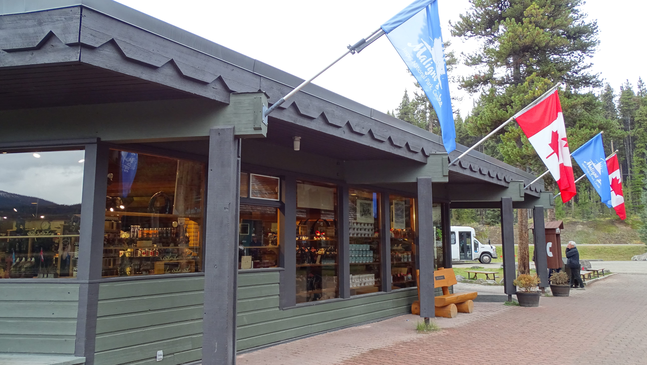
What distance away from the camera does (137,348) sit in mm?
5293

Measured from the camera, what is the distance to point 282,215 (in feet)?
25.3

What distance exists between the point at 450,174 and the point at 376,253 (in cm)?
247

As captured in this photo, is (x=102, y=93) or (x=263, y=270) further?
(x=263, y=270)

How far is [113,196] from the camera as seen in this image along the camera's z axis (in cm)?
543

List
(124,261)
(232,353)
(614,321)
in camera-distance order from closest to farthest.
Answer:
(232,353), (124,261), (614,321)

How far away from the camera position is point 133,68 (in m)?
3.92

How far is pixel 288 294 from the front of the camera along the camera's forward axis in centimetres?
752

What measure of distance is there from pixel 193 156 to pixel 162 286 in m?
1.75

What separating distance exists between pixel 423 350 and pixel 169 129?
473 cm

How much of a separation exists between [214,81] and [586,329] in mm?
7979

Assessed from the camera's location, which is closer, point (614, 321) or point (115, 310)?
point (115, 310)

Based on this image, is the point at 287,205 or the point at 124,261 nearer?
the point at 124,261

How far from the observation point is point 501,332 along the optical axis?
819 cm

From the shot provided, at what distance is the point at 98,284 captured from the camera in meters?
4.96

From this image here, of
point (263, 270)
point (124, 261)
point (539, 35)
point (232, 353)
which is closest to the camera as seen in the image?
point (232, 353)

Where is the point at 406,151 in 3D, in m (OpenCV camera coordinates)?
(1.49, -0.55, 8.23)

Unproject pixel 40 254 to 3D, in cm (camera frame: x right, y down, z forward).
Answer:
(-314, 79, 512)

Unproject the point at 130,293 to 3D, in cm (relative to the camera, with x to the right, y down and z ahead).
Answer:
(-222, 127, 530)

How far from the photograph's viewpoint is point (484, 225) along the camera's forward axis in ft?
203

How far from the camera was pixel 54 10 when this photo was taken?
11.8 feet

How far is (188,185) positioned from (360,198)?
435cm

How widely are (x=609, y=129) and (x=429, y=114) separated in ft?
94.8
